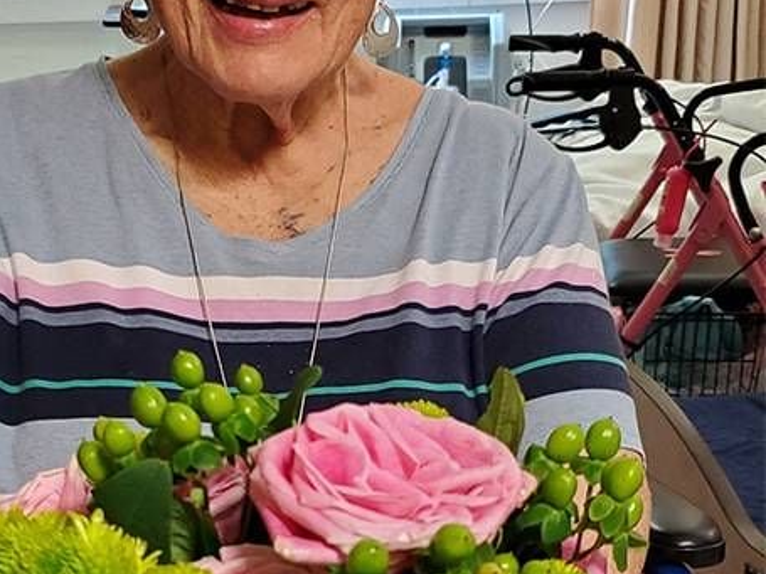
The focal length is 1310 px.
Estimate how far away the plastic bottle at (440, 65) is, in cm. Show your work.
Endpoints: (440, 43), (438, 88)
Actual size ~ 13.0 cm
Size in the image = sqrt((440 - 438)**2 + (88 - 43)**2) = 45 px
Distance = focal length * actual size / size in the image = 1310 * 13.0 / 45 = 378.4 cm
